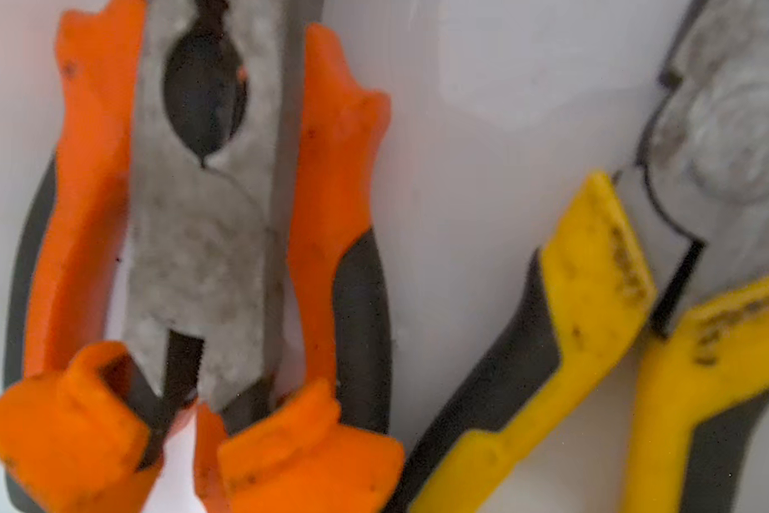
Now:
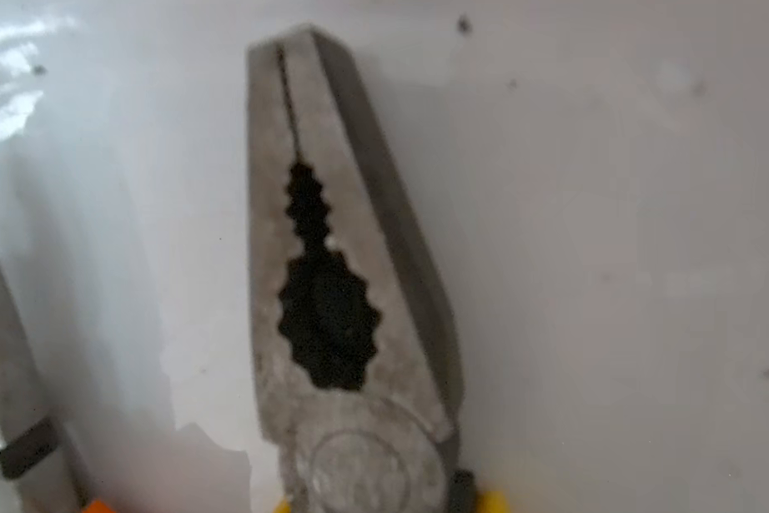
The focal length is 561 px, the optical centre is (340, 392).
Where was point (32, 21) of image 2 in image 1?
out of view
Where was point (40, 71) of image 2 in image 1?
out of view
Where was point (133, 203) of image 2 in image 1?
out of view
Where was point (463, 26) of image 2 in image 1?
out of view
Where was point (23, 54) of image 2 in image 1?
out of view
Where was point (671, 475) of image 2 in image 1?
out of view
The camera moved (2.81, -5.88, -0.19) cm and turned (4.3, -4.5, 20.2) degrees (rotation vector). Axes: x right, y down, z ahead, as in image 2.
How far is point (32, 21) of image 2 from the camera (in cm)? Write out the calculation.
Match in image 1: out of view, so can't triangulate
Estimated depth ≈ 7.3 cm
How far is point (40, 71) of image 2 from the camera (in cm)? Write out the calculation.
Match in image 1: out of view, so can't triangulate
Estimated depth ≈ 7.5 cm
